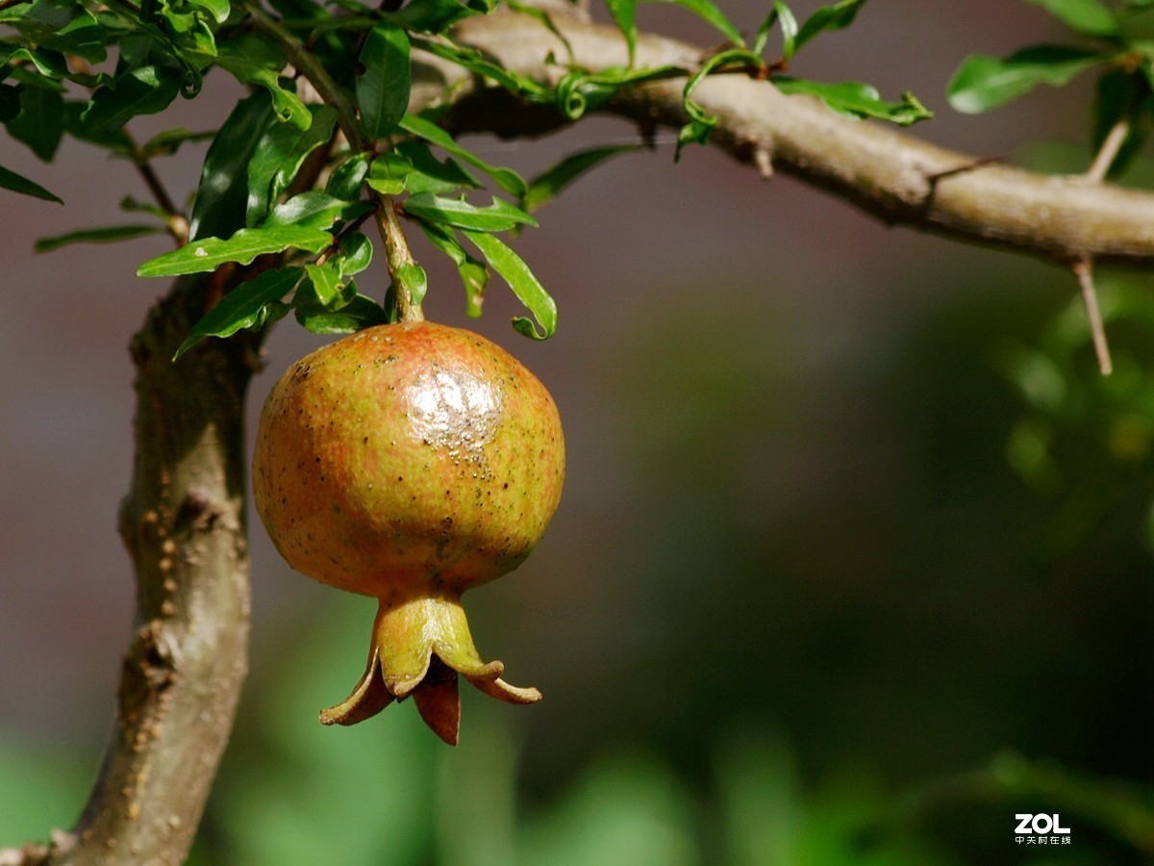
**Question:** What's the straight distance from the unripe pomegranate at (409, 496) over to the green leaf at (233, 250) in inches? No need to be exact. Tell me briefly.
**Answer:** Straight line: 2 in.

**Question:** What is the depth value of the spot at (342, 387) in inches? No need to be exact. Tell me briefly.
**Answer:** Roughly 12 in from the viewpoint.

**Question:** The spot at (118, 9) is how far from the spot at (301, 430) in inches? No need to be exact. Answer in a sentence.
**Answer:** I get 3 in.

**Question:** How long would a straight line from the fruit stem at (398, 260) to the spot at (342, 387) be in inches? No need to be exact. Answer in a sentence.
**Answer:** It's about 1 in.

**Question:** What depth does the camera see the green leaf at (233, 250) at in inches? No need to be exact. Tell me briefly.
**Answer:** Maybe 12 in.

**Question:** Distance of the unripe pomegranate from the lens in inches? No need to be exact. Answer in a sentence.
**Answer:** Its depth is about 12 in.

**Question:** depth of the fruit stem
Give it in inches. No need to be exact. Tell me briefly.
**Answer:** Looks like 13 in.

